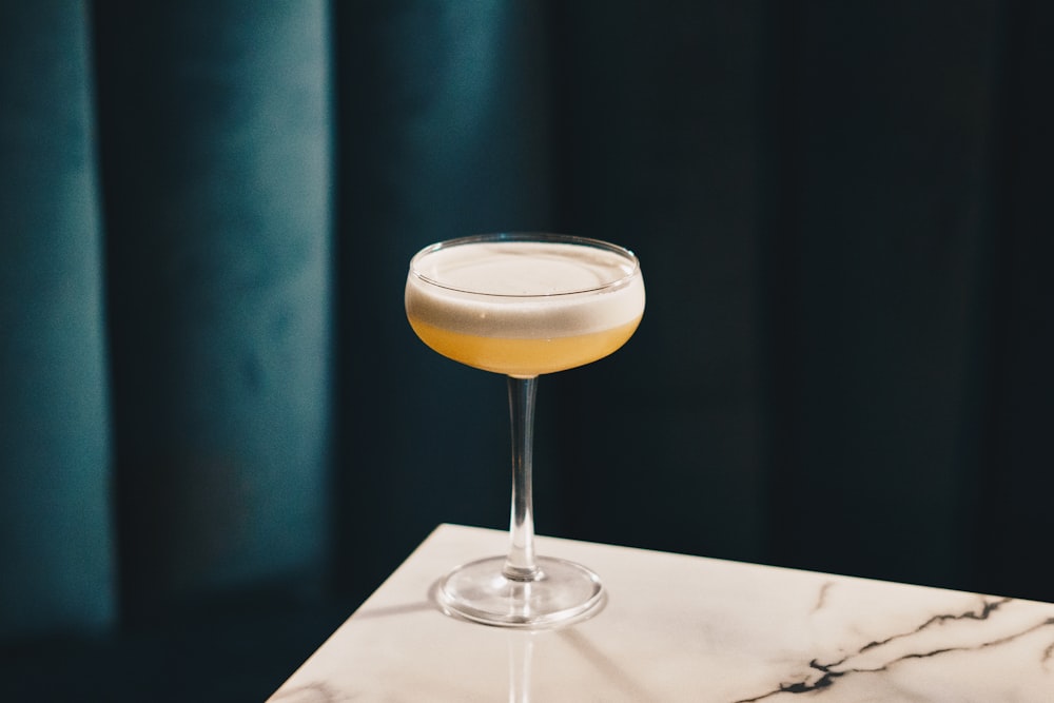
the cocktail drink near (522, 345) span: 6.2 inches.
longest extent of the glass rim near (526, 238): 3.9 inches.
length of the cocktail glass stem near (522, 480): 3.3 inches.
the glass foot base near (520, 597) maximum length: 2.7 inches.
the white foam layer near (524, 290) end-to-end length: 3.7 inches.
